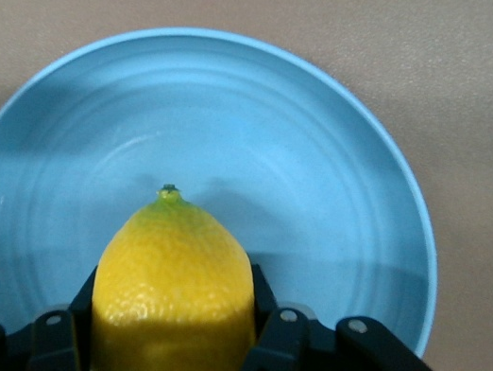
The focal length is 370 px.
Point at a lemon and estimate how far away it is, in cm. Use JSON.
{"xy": [173, 291], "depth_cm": 10.8}
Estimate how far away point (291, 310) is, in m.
0.114
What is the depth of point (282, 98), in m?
0.147
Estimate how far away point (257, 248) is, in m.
0.163
